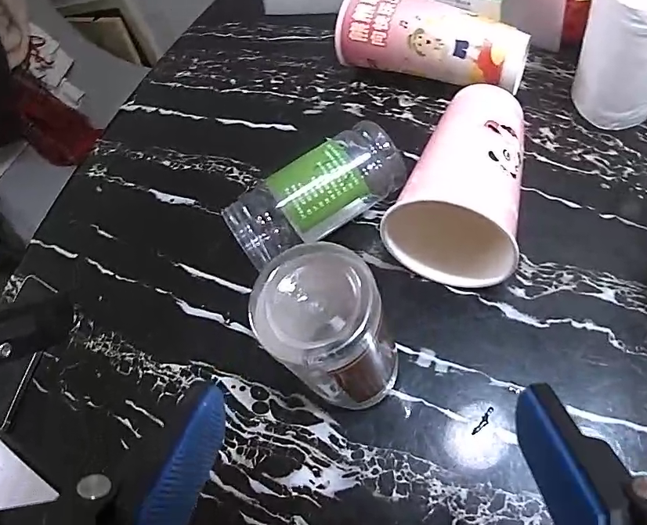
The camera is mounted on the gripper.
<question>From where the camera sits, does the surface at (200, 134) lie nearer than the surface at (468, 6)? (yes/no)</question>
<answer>no</answer>
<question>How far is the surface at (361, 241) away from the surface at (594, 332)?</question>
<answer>0.184 m</answer>
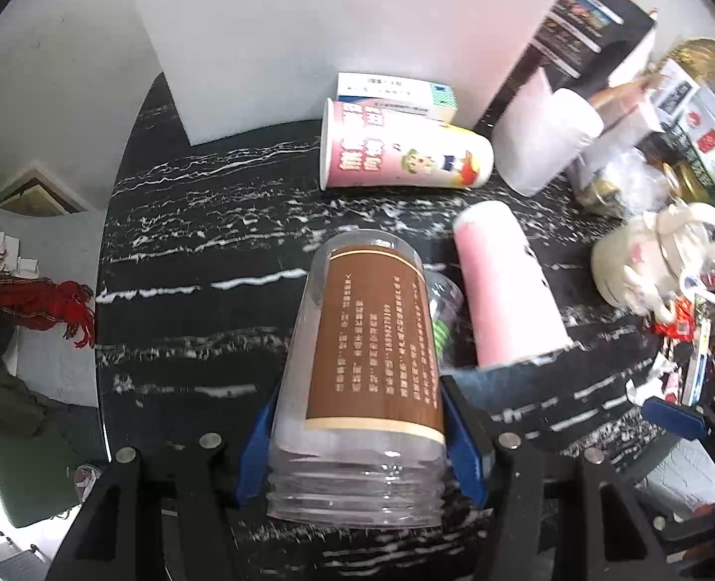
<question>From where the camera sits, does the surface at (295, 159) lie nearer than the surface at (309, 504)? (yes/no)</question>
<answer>no</answer>
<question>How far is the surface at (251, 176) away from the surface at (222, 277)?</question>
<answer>0.114 m</answer>
